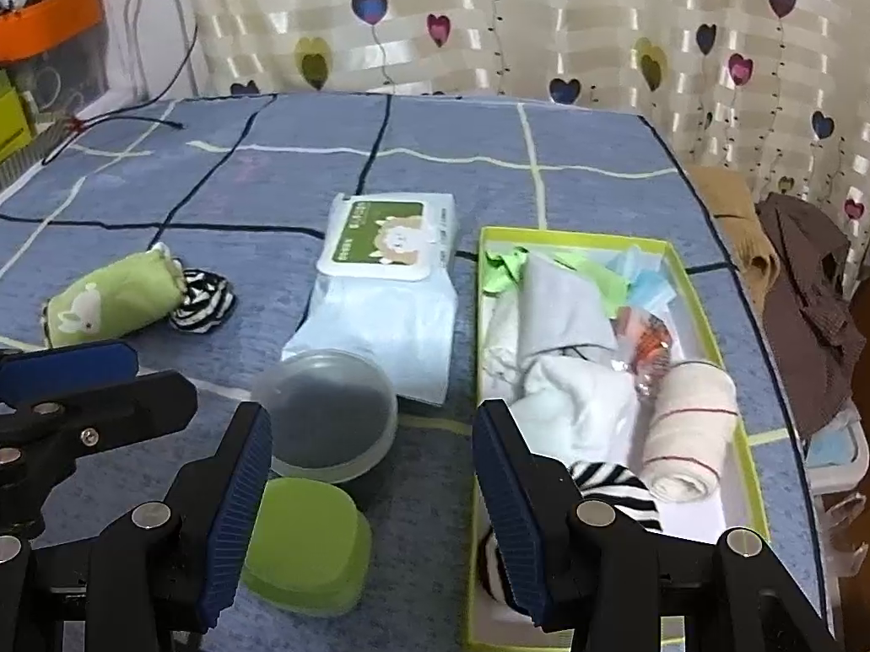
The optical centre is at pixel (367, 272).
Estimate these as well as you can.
### Roughly where is the green lid relative to the camera, in cm? Use x right, y down, z forward for the axes and give x, y, z.
(-2.3, 10.4, 18.2)

### how far is the striped sock ball from the camera along each axis (x right, y down, z forward)? give three numbers in cm.
(-11.0, 1.5, 33.8)

